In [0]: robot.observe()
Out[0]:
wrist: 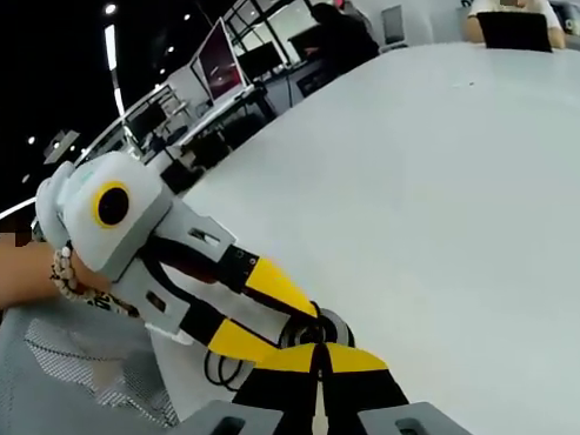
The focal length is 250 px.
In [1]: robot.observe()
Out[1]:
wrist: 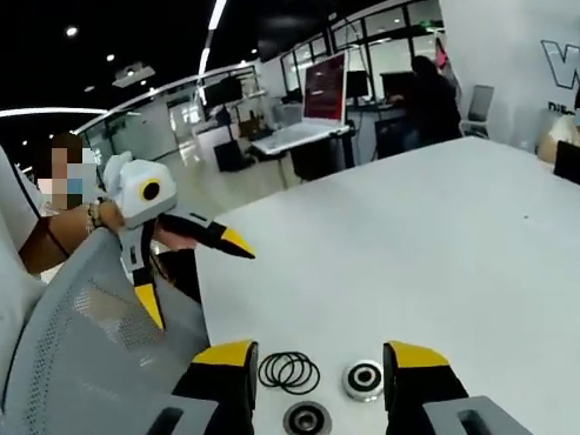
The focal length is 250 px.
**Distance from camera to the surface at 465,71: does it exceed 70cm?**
Yes

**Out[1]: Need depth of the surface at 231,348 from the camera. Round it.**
10cm

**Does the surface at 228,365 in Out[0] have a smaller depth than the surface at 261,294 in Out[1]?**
Yes

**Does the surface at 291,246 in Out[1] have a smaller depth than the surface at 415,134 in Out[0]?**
No

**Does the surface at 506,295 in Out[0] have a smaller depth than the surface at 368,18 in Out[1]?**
Yes

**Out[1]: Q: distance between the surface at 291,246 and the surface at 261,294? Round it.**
12cm

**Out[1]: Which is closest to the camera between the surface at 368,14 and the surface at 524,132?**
The surface at 524,132

